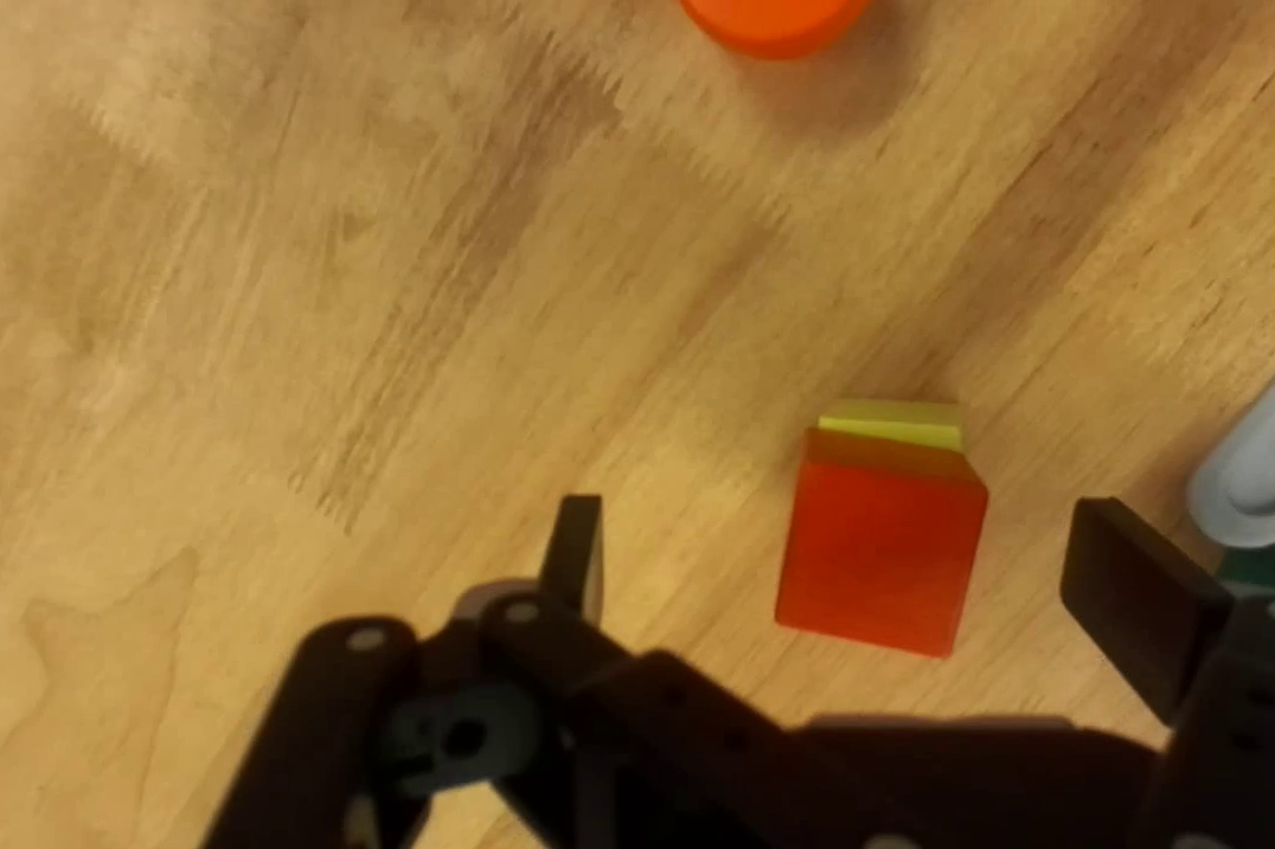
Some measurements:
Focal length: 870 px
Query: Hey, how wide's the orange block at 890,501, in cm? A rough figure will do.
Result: 3 centimeters
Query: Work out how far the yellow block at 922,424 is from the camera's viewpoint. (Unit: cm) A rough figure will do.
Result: 18 centimeters
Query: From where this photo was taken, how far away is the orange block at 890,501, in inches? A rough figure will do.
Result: 6 inches
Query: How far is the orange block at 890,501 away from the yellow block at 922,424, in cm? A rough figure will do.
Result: 3 centimeters
